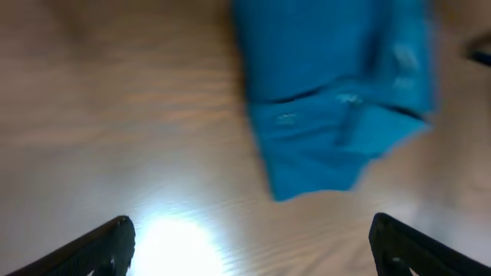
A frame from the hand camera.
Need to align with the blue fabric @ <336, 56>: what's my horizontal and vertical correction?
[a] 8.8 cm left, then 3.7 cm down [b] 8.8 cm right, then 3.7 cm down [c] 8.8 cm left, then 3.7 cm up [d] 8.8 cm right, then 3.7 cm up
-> d
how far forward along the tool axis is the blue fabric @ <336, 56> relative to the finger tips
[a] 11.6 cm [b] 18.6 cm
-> b
